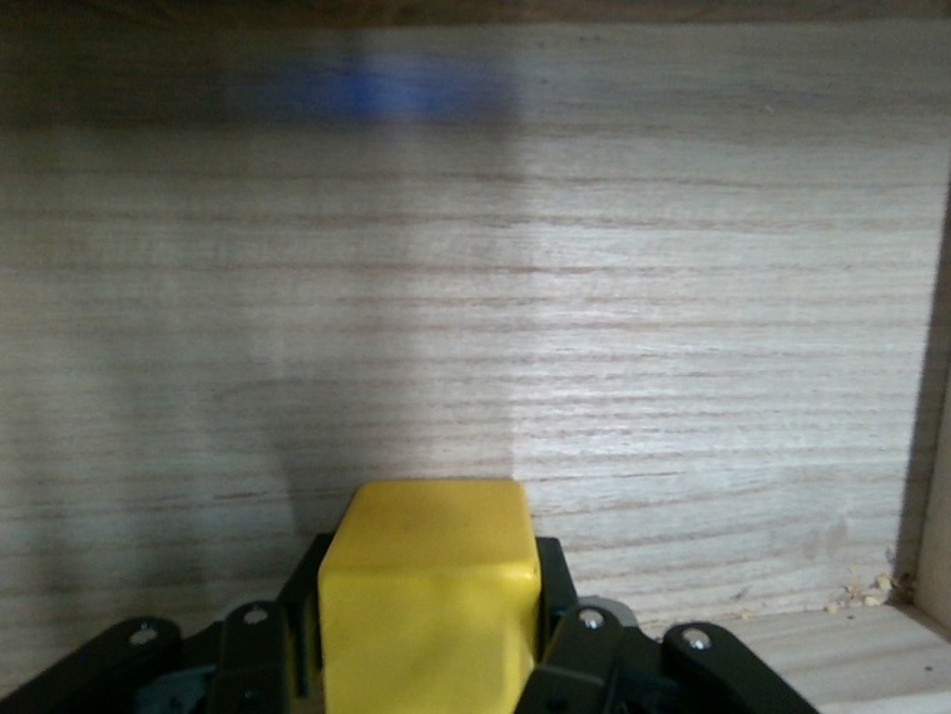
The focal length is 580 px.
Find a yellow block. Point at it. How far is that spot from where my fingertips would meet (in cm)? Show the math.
Where the fingertips would meet: pixel (441, 568), depth ~ 16.4 cm
Yellow block: pixel (431, 571), depth ~ 12.5 cm
Forward = object depth - fingertip depth = 12.5 - 16.4 = -3.9 cm
Right of the fingertips ~ 0.0 cm
Down from the fingertips ~ -1.4 cm
Distance = sqrt(forward**2 + right**2 + down**2) = sqrt((-3.9)**2 + 0.0**2 + (-1.4)**2) = 4.1 cm
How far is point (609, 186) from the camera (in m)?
0.159
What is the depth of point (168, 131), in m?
0.144
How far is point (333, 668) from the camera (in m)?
0.127
